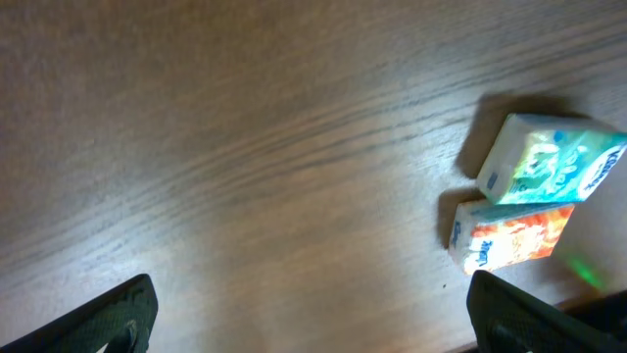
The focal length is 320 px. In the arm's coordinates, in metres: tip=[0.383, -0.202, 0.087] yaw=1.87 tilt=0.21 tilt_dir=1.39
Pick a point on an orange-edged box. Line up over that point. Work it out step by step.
Orange-edged box: at (506, 234)
Spot straight below the gripper: (280, 148)
Error right in the image ≈ 0.147 m
Error up in the image ≈ -0.066 m
Image right, in the arm's axes = (cos(yaw), sin(yaw)) = (cos(1.87), sin(1.87)) = (-0.295, 0.956)
Image up, in the arm's axes = (-sin(yaw), cos(yaw)) = (-0.956, -0.295)
Move = error right × image right + error up × image up = 0.147 × (-0.295, 0.956) + (-0.066) × (-0.956, -0.295) = (0.020, 0.160) m
New position = tip + move = (0.383, -0.202) + (0.020, 0.160) = (0.403, -0.042) m
Length of the move = √(0.020² + 0.160²) = 0.161 m
Lined up already (within 0.02 m)? 0.161 ≥ 0.02, so no
